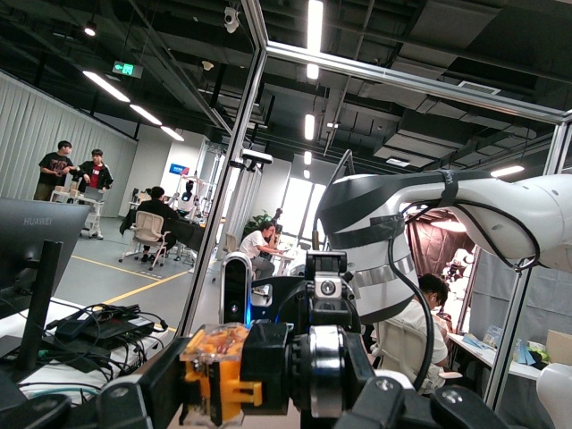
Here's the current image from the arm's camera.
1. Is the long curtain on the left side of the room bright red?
No, it is pale grey.
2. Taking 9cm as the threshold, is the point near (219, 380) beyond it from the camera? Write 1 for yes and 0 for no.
1
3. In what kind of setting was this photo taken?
The photo was taken in an indoor robotics laboratory or workshop with an exposed dark ceiling.
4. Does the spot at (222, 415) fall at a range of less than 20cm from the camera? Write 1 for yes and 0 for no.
1
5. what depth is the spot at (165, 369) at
12.6cm
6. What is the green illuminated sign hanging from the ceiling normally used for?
Indicating the emergency exit
